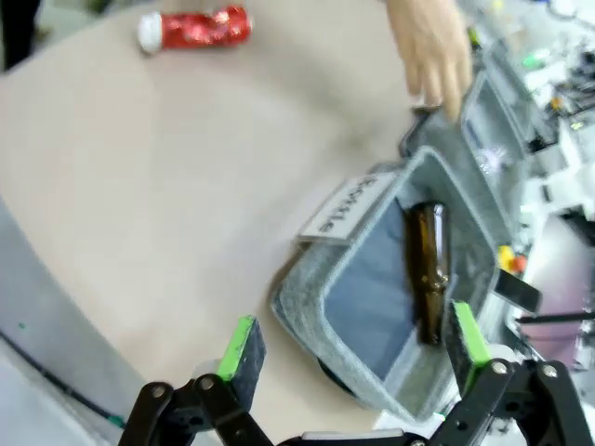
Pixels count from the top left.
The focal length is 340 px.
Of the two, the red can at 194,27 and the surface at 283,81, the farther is the surface at 283,81.
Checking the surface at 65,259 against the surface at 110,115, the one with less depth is the surface at 65,259.
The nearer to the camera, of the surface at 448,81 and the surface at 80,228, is the surface at 80,228.
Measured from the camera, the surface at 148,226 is 29.9 cm away.
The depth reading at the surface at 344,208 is 36.4 cm.
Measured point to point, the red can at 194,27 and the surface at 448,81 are 28.1 cm apart.
